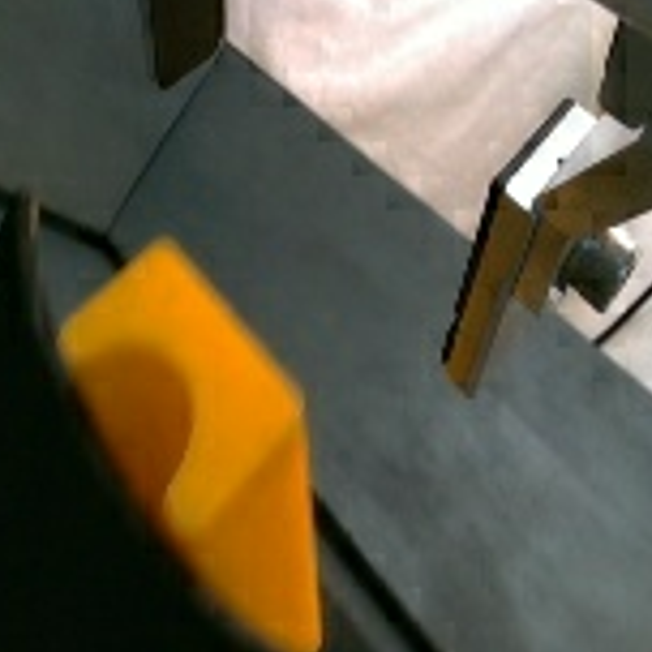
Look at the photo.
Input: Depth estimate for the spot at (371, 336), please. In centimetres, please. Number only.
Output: 42.3
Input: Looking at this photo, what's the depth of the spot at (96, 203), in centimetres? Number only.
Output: 44.9
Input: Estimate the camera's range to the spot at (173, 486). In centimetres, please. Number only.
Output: 12.0
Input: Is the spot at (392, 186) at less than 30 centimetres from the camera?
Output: No.
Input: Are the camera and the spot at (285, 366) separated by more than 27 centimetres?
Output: Yes.
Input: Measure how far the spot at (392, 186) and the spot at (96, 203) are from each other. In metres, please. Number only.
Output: 0.215
